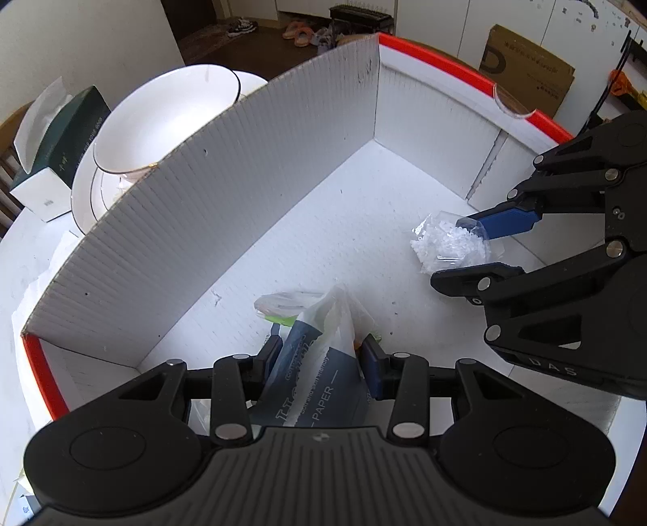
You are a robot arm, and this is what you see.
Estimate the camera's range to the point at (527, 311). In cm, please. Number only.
10.0

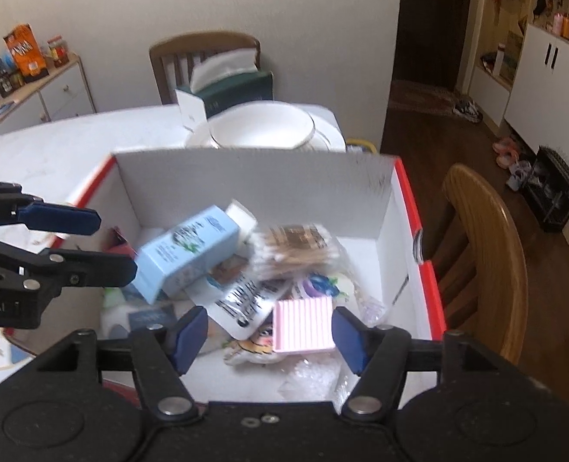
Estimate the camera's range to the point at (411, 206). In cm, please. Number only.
22.3

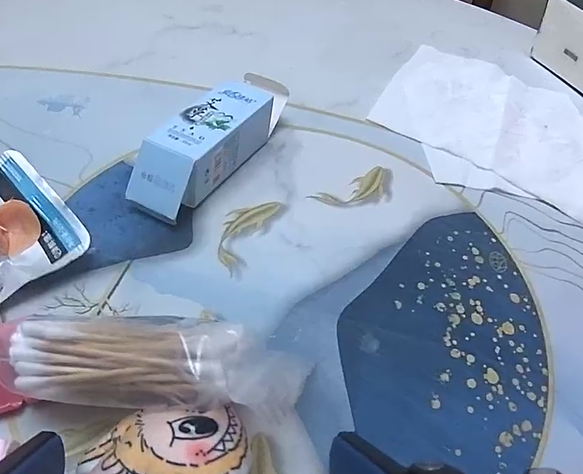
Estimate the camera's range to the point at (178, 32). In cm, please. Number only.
37.6

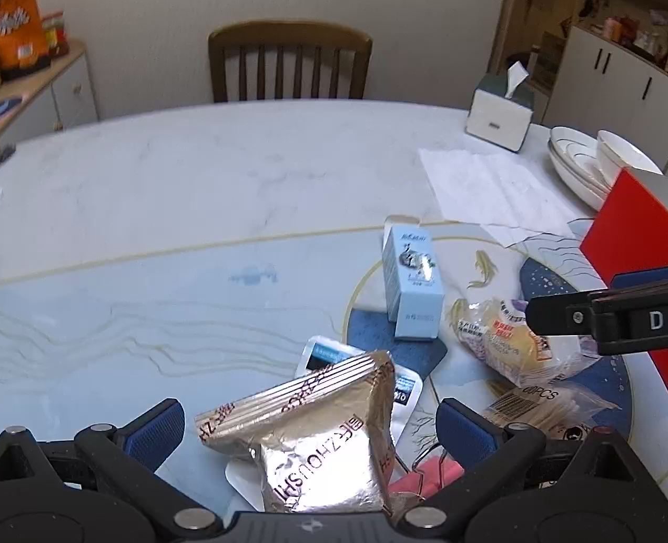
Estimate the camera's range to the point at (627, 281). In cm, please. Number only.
18.5

